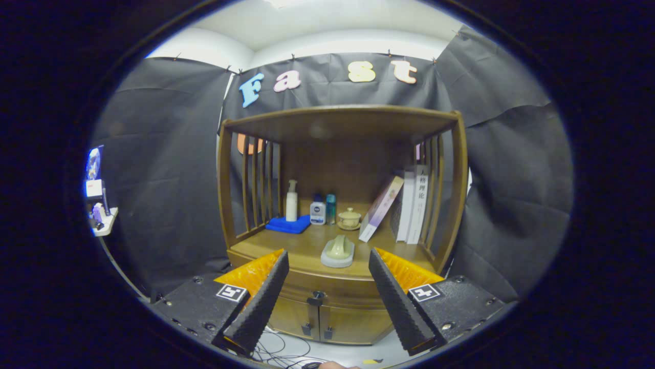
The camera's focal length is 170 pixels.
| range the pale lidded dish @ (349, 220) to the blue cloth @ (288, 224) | 22.0 cm |
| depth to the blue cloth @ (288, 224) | 56.3 cm |
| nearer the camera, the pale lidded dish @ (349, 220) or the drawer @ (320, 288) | the drawer |
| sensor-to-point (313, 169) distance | 66.4 cm |
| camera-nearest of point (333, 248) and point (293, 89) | point (333, 248) |
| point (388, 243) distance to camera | 45.6 cm |
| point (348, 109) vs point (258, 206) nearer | point (348, 109) |
